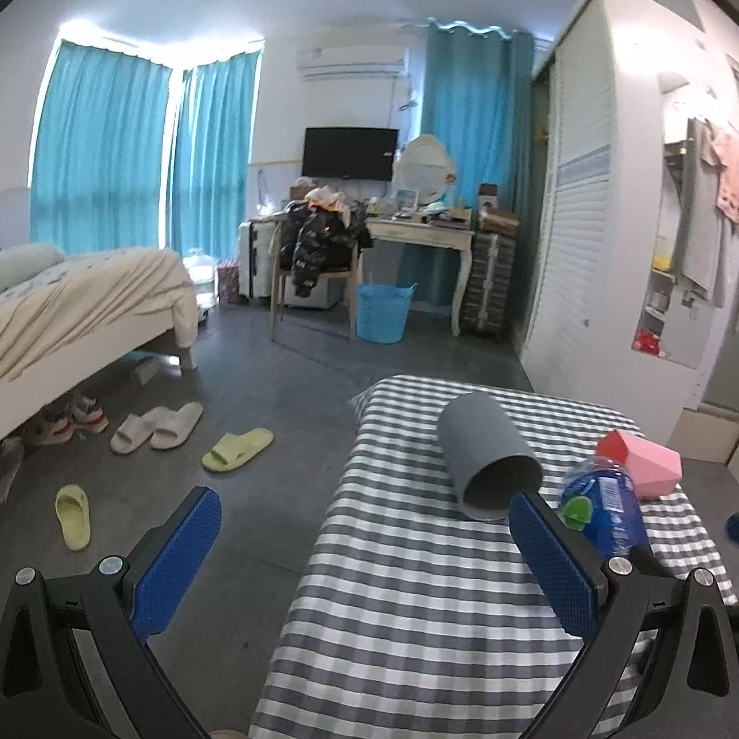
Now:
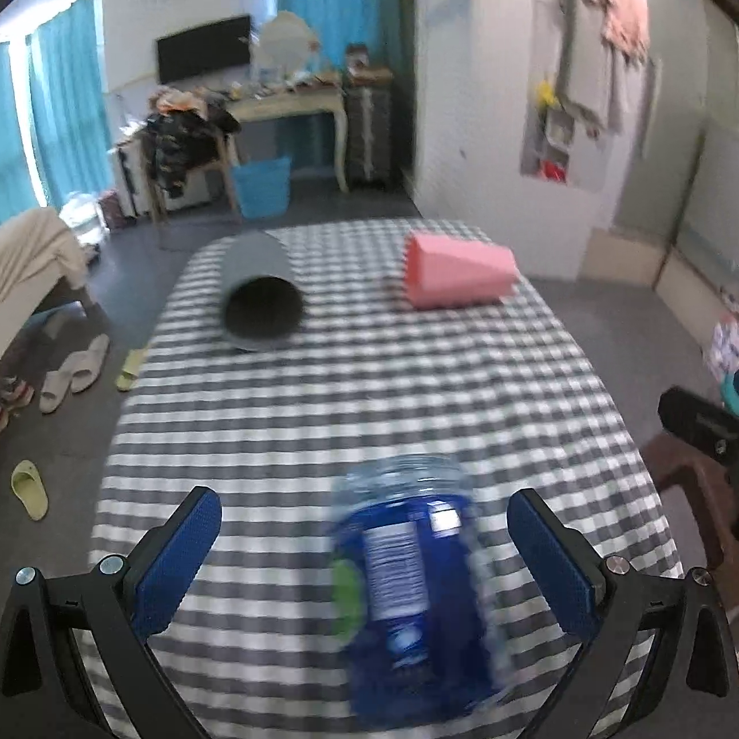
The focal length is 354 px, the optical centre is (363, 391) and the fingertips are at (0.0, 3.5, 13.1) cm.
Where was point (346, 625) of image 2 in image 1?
out of view
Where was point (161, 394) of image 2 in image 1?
[372, 542]
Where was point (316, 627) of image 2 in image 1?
out of view
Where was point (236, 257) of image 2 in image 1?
[477, 421]
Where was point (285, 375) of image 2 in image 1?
[508, 550]
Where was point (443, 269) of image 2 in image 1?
[639, 470]
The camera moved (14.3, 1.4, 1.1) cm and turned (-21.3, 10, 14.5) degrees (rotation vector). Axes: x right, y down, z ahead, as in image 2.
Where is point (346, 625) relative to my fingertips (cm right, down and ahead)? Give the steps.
Match in image 1: out of view, so can't triangulate
Depth by eye ≈ 11.7 cm
Right of the camera ≈ -0.7 cm
Down from the camera ≈ 9.2 cm
Offset = (right, down, depth) - fingertips = (-0.7, 9.2, 11.7) - (0.0, 3.5, 13.1) = (-0.7, 5.7, -1.4) cm
Would closing now pinch that exact spot? no
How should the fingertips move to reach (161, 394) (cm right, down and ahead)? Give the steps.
Match in image 1: (372, 542)
Lens distortion: too large to triangulate
Depth by eye ≈ 25.4 cm
Right of the camera ≈ -16.5 cm
Down from the camera ≈ 0.3 cm
Offset = (right, down, depth) - fingertips = (-16.5, 0.3, 25.4) - (0.0, 3.5, 13.1) = (-16.5, -3.2, 12.3) cm
Would closing now pinch that exact spot? no
